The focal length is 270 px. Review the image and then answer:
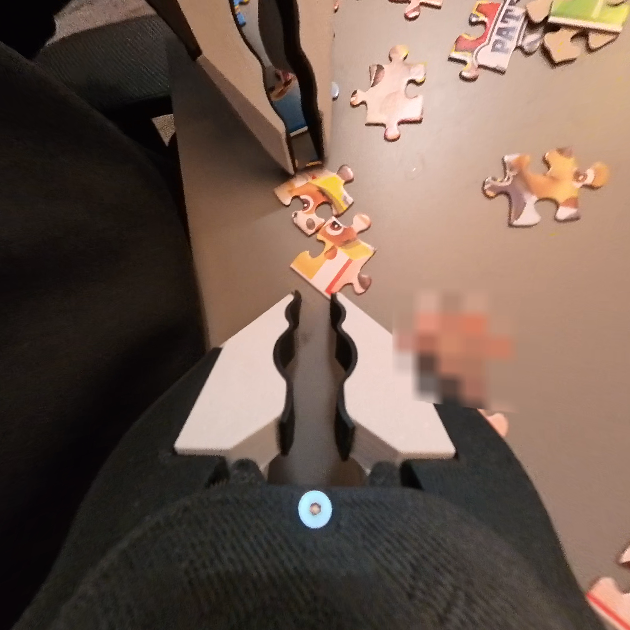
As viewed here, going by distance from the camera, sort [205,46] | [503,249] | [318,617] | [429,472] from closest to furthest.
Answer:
[318,617] < [429,472] < [205,46] < [503,249]

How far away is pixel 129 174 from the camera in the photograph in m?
0.148

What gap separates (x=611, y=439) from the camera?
0.125 meters

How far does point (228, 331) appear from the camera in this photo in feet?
0.542

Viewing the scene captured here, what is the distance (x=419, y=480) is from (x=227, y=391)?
0.173 ft

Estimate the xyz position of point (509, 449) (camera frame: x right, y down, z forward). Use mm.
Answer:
(45, 31, 63)

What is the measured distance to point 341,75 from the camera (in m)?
0.173

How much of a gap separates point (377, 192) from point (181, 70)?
0.167m

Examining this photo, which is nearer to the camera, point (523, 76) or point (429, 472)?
point (429, 472)

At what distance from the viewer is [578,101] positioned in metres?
0.147

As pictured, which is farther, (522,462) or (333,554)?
(522,462)

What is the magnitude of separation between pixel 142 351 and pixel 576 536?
21.8cm

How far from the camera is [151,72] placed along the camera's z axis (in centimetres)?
24.2

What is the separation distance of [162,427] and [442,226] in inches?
6.14

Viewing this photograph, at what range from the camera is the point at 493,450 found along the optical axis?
6.3 centimetres

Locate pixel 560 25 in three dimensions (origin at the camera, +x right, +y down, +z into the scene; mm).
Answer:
(134, -157, 152)

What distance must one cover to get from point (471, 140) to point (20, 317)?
0.735 ft

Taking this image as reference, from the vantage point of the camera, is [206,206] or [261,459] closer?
[261,459]

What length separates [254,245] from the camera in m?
0.169

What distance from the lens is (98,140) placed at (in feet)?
0.451

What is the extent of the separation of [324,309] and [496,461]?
109 millimetres

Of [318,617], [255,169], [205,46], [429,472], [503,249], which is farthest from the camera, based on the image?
[255,169]

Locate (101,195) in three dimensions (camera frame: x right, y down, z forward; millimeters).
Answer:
(-99, -55, 129)
